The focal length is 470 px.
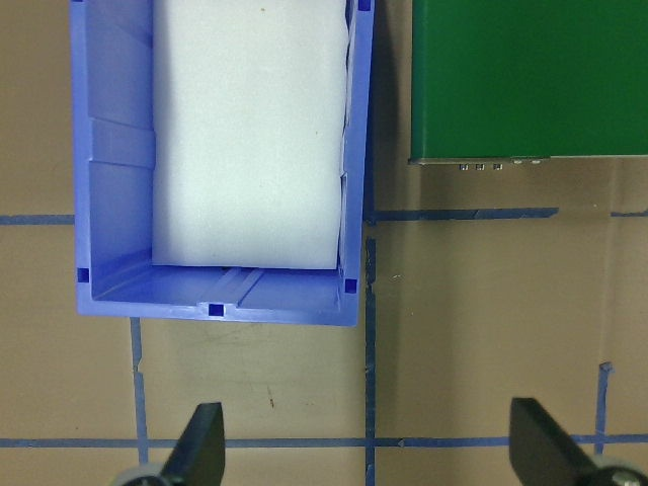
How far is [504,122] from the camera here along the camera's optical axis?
0.375 meters

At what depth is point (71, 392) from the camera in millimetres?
489

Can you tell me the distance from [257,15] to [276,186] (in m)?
0.148

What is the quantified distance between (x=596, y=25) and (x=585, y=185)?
0.146 metres

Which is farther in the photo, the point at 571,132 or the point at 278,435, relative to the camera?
the point at 278,435

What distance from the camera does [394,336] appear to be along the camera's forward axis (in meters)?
0.471

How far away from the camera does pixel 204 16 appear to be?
1.334 feet

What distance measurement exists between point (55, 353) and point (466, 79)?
47.6 centimetres

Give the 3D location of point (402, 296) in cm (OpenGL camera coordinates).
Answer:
(7.4, -5.2, -46.5)

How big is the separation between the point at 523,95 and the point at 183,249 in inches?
12.51

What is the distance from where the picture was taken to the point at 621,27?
0.362 meters

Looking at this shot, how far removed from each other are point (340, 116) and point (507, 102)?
0.454 ft

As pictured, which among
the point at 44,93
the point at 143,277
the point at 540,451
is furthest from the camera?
the point at 44,93

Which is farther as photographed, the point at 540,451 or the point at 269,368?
the point at 269,368

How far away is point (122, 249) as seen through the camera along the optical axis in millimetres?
374

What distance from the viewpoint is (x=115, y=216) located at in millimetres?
363

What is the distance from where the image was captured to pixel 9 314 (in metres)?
0.480

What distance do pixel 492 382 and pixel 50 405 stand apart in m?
0.460

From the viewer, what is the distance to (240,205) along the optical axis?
1.391 feet

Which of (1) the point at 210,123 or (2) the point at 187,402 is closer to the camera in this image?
(1) the point at 210,123

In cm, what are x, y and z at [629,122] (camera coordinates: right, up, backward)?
(23.9, 9.7, -37.1)

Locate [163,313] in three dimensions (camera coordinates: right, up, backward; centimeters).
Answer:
(-11.8, -5.0, -33.5)

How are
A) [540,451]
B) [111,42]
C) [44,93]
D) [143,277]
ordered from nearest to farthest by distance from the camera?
[540,451] < [111,42] < [143,277] < [44,93]
